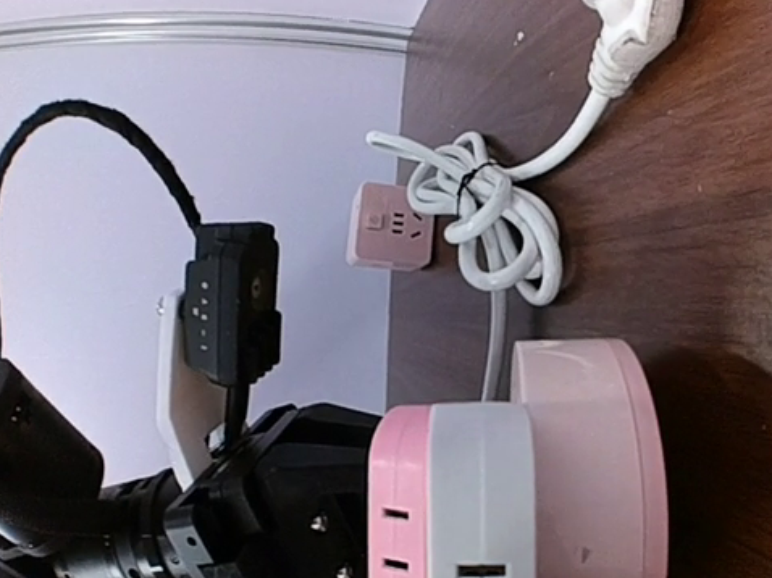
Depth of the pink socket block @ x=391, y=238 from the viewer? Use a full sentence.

The pink socket block @ x=391, y=238 lies at roughly 15.9 in from the camera.

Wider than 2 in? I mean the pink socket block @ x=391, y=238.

Yes

